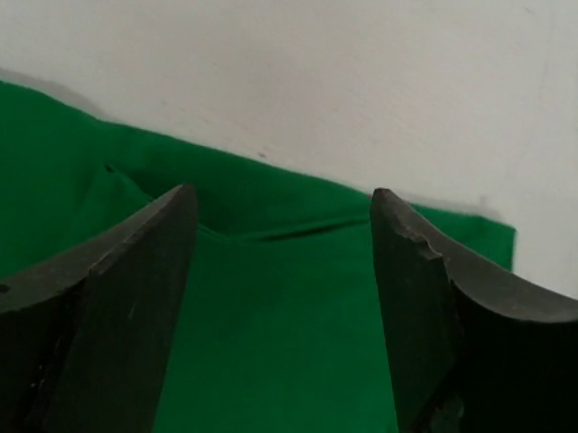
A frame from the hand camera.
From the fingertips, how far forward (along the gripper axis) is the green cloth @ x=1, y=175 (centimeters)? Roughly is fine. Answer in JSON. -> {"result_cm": 6}
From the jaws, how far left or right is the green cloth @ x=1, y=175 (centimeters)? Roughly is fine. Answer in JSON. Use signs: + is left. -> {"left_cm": 14}
